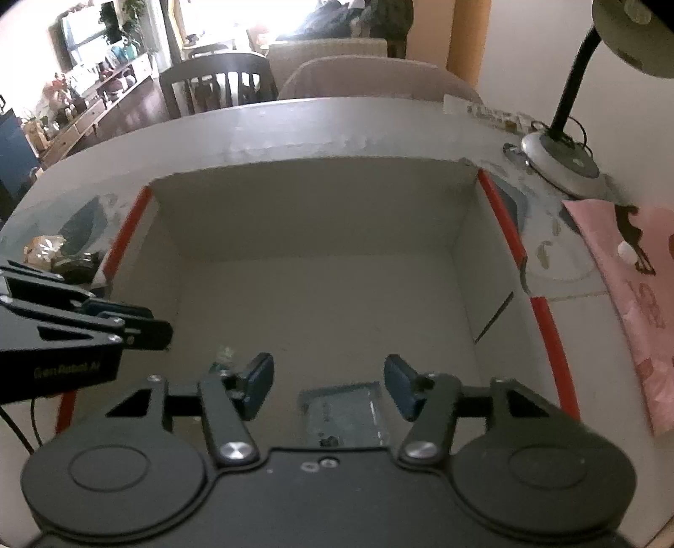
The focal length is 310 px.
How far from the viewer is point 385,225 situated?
0.27 meters

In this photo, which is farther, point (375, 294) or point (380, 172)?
point (375, 294)

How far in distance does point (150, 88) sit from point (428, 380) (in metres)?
4.62

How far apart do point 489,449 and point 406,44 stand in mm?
2136

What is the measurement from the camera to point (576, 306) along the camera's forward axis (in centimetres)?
26.2

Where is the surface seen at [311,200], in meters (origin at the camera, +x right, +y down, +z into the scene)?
(-0.016, -0.070, 0.248)

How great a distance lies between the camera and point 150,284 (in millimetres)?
222

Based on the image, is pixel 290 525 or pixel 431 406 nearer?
pixel 290 525

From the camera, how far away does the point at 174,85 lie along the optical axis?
0.85 metres

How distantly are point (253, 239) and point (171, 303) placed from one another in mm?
97

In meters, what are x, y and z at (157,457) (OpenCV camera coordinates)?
(-0.034, 0.034, 0.049)

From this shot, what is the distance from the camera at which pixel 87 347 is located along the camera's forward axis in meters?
0.08

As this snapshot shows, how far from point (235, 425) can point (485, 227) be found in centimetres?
21.5

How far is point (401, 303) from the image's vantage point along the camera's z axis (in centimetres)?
27.0

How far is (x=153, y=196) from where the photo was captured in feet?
0.74

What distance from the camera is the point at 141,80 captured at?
112.39 inches

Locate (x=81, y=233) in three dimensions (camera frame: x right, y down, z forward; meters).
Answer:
(-0.369, -0.079, 0.350)

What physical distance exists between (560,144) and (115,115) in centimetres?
396.0

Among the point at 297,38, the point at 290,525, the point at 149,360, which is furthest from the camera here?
the point at 297,38

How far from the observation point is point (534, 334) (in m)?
0.15

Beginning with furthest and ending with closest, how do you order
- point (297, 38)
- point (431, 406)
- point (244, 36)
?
point (244, 36)
point (297, 38)
point (431, 406)

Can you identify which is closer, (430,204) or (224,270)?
(430,204)

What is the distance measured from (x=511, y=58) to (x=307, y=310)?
960mm
